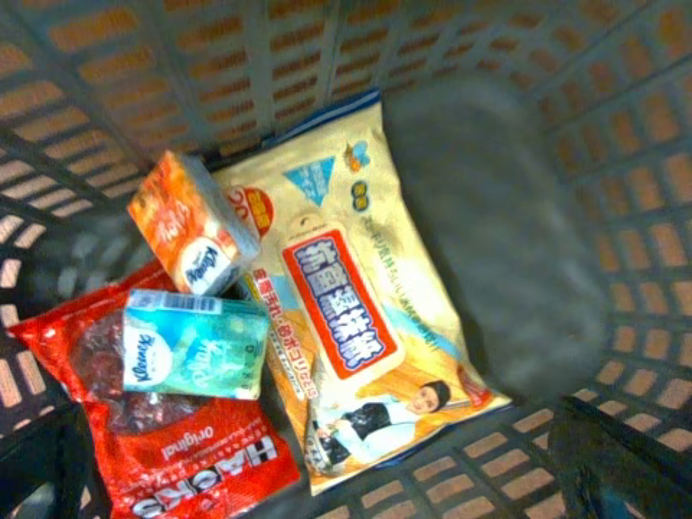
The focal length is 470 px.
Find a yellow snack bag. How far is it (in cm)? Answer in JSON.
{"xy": [378, 382], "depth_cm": 27.5}
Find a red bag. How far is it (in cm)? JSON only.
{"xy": [193, 454], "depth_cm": 27.4}
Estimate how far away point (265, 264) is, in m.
0.273
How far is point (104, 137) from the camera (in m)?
0.217
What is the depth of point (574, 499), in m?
0.086
